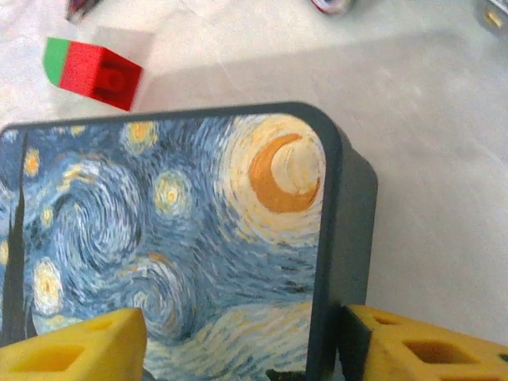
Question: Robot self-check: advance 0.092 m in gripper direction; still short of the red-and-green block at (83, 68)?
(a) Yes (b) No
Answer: a

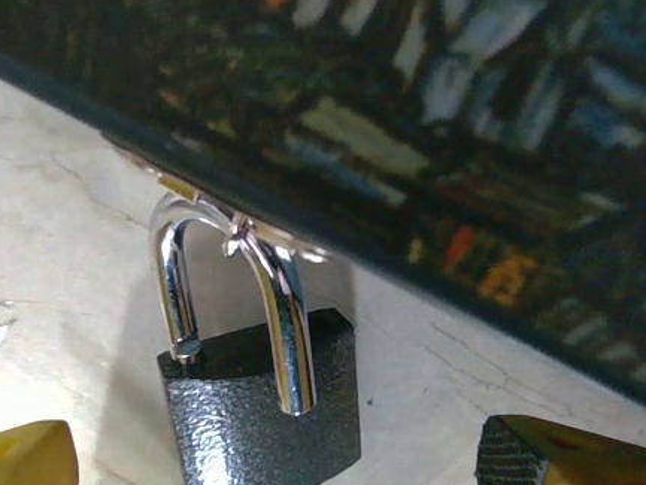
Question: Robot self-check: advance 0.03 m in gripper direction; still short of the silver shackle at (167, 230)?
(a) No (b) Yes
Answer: a

